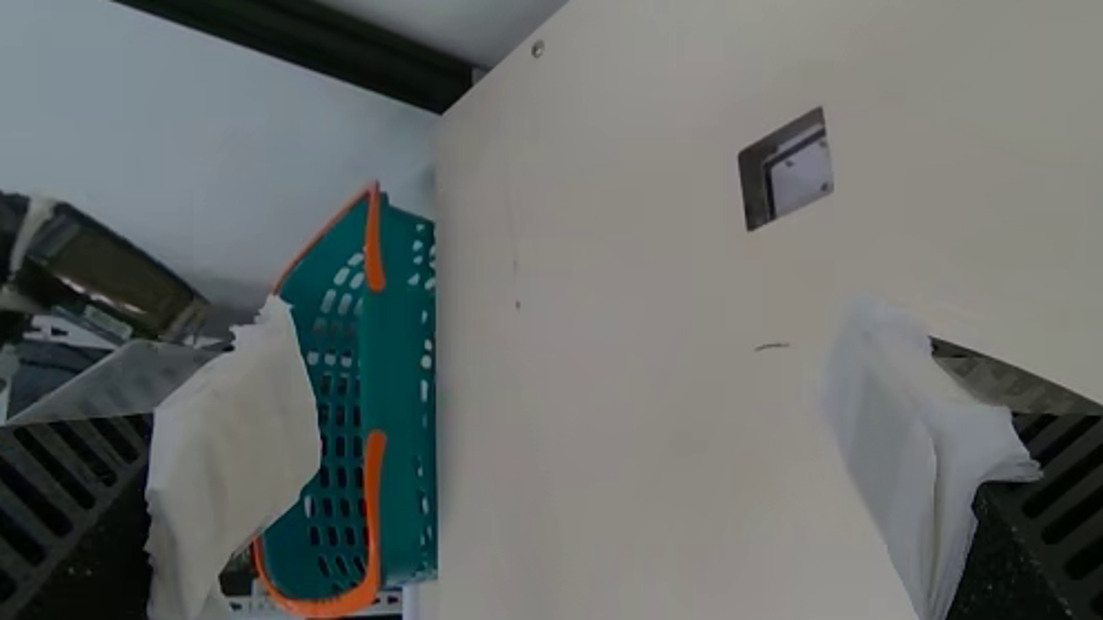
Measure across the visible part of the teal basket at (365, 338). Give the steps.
Physical span ≈ 38.8 cm
Edge pixels: (343, 613), (358, 198)
Span in pixels = sqrt((358 - 343)^2 + (613 - 198)^2) = 415 px
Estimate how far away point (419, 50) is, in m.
0.773
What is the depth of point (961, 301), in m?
0.397
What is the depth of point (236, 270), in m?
1.249
